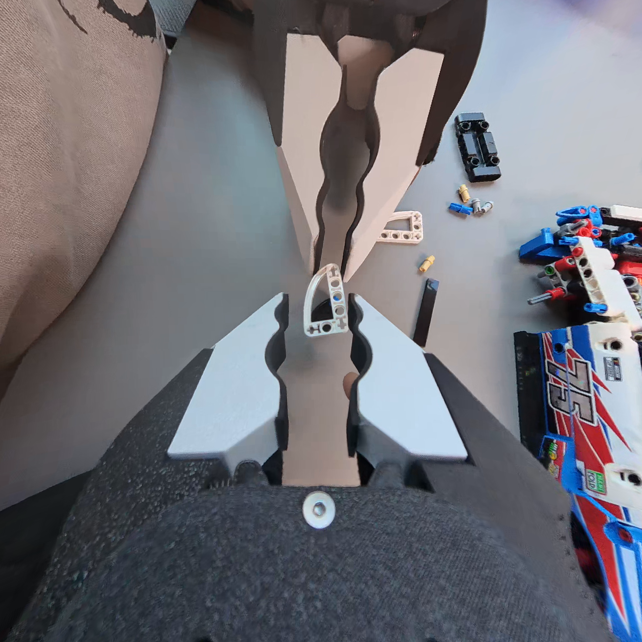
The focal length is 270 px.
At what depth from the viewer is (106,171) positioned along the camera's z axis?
15.5 centimetres

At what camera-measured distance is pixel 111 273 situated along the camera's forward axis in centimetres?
17.5

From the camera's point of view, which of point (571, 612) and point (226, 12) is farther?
point (226, 12)

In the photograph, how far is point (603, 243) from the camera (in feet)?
0.589

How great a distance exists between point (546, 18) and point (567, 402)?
1.133ft

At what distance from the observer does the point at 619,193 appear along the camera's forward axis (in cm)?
21.5

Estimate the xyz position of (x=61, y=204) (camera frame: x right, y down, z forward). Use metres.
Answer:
(-0.129, -0.058, 0.134)

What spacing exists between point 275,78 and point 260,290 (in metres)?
0.108

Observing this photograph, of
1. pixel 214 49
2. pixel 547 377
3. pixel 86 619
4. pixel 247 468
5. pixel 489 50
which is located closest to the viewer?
pixel 86 619

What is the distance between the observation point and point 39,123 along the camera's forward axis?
0.125 meters

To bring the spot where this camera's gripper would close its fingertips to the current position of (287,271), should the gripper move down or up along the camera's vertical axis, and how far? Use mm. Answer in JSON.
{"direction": "up", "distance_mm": 19}

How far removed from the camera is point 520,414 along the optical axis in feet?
0.571

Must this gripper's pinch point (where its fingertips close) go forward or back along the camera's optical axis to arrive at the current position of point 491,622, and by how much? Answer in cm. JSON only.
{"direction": "back", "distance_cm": 11.5}

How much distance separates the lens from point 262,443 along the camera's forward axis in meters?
0.068

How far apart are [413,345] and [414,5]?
5.16 inches

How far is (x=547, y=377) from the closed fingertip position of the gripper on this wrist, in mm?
152

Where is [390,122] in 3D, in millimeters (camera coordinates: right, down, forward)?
(30, -87, 118)

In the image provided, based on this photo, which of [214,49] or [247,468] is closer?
[247,468]

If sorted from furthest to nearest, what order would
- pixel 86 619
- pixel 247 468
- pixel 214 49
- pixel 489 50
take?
pixel 489 50, pixel 214 49, pixel 247 468, pixel 86 619

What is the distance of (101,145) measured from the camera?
0.494 ft

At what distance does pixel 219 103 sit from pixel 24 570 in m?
0.298

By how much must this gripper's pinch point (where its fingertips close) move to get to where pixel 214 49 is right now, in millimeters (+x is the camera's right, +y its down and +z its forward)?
(-85, -203, 63)

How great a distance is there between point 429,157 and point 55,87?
7.69 inches

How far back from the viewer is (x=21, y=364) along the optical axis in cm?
16.0

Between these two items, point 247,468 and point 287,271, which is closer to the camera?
point 247,468

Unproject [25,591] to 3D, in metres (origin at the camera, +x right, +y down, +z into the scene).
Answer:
(-0.132, 0.121, 0.121)

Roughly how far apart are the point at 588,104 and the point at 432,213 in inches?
7.23
